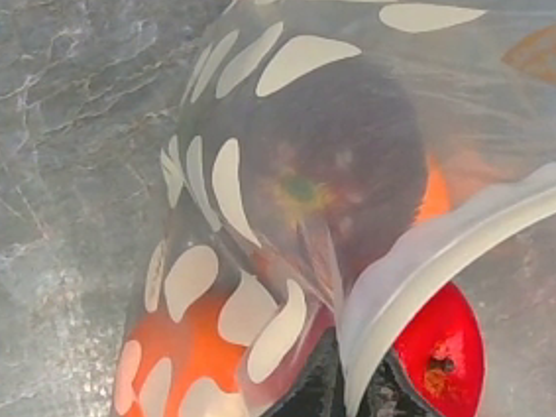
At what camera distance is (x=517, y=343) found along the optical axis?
363 mm

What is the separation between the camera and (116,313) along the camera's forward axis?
0.349m

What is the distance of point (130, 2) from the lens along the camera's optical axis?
1.148 ft

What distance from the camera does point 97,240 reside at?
348 mm

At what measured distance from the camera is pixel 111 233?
349mm

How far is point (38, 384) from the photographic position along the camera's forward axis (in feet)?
1.136

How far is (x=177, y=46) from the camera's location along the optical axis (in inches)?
13.84

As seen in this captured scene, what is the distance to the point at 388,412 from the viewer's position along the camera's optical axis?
0.099 m

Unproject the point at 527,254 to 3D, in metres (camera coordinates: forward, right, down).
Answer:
(0.364, 0.122, 0.022)

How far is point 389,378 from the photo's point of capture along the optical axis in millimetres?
114
